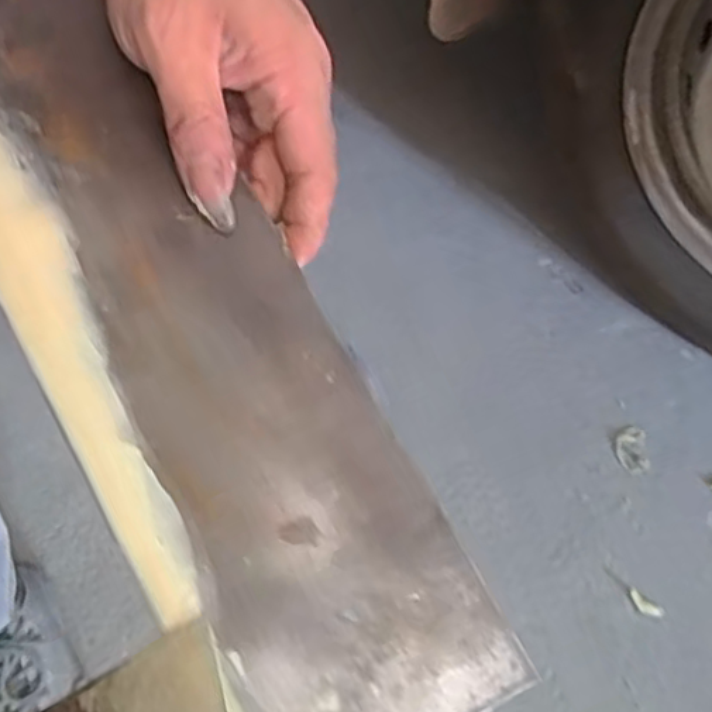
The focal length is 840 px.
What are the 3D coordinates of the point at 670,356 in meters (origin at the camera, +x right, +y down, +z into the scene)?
(0.340, 0.001, 0.951)

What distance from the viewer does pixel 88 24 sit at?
12.89 inches

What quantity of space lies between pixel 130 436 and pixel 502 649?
0.459ft

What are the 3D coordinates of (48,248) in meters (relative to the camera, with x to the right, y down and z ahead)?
(-0.109, -0.038, 0.292)

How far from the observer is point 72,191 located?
11.86 inches

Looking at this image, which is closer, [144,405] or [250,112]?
[144,405]

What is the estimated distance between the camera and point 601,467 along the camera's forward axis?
0.86 m

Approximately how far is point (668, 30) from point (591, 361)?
35.1 cm

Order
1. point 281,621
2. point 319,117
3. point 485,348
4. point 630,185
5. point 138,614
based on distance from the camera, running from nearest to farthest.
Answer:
1. point 281,621
2. point 319,117
3. point 138,614
4. point 630,185
5. point 485,348

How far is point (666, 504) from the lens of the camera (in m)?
0.84

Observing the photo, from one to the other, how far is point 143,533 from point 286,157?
5.56 inches

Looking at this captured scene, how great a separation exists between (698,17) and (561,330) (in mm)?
360

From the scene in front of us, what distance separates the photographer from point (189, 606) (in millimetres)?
263

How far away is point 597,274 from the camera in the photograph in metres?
0.98

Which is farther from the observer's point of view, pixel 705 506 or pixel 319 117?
pixel 705 506

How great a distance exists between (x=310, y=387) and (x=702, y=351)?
75.7 cm

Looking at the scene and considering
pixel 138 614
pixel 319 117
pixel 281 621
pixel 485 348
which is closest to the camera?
pixel 281 621

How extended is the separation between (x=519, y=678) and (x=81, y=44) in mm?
280

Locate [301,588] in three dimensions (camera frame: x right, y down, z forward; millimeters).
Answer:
(-18, 76, 270)

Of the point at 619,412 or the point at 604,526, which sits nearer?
the point at 604,526

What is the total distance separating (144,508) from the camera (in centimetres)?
27.0

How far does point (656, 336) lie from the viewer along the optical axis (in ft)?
3.17

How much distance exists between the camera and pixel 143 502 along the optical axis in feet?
0.89
